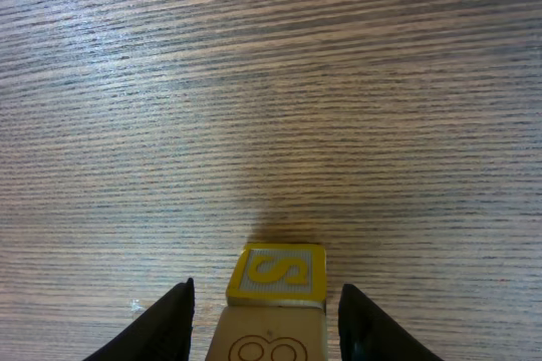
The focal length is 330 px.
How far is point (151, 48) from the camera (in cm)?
10.3
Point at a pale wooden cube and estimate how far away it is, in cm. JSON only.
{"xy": [263, 334], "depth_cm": 8.5}
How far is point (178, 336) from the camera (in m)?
0.081
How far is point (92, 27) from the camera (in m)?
0.103
